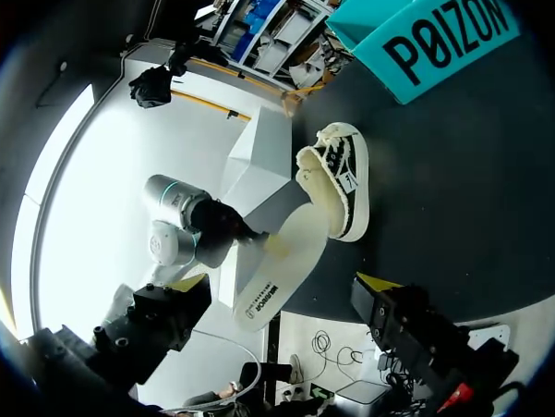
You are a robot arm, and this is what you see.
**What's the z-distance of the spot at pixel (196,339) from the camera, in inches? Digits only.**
50.7

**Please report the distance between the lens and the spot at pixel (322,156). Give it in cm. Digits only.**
30.6

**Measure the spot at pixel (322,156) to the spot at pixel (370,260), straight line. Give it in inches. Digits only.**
7.4

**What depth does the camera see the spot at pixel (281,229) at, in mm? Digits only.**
327

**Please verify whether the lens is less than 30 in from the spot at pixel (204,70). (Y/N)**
N

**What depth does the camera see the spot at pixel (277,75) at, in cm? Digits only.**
219.7

